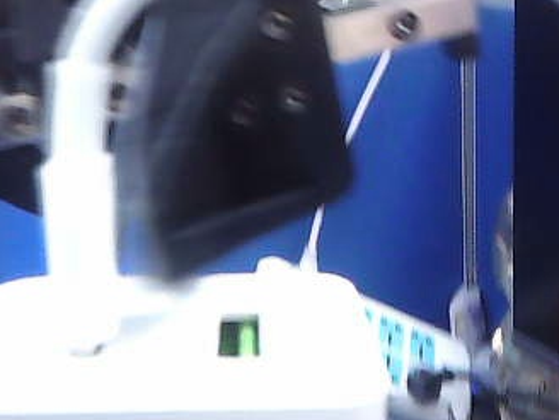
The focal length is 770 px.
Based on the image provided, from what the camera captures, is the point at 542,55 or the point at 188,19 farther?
the point at 542,55

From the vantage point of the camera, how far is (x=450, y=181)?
0.950m

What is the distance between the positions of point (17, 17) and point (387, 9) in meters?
0.077

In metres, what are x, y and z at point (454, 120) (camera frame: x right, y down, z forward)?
(0.207, -0.106, 0.921)

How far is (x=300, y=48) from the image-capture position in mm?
143

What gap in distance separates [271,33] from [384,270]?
81.9cm

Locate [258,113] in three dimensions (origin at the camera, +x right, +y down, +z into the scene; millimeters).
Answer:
(-4, -18, 144)

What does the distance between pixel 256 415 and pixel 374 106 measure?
78.6cm

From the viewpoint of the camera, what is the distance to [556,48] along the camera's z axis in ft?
1.874

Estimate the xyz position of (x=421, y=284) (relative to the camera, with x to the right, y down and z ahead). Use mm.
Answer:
(178, 92, 986)

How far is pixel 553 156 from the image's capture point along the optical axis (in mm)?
608

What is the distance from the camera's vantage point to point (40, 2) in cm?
15.3

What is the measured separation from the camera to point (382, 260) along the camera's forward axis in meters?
0.936

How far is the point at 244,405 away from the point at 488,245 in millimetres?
927

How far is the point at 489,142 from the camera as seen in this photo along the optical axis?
2.995 feet

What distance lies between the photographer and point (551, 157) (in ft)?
2.001

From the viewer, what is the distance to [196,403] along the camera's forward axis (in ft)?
0.286

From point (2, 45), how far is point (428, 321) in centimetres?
91.2

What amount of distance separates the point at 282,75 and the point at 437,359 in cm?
78.9
